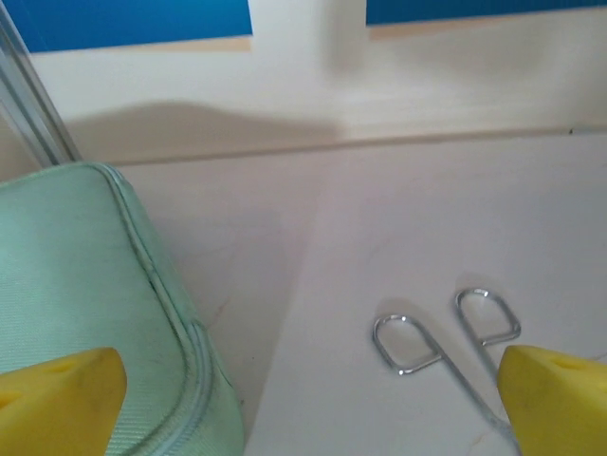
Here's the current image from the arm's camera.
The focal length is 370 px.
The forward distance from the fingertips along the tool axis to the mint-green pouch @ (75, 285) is 9.4 cm.
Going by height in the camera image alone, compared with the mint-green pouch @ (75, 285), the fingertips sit lower.
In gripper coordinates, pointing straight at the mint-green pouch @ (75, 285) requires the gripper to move down.
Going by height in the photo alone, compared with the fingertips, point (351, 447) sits lower.
